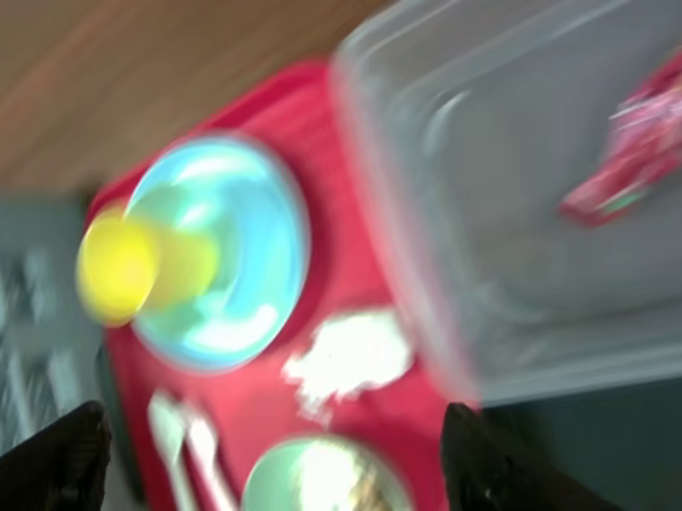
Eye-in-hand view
For a two-finger grasp, how wide is the yellow cup?
approx. 9.4 centimetres
Estimate how far from the lens the yellow cup is.
approx. 31.0 centimetres
Range to the red tray?
approx. 36.0 centimetres
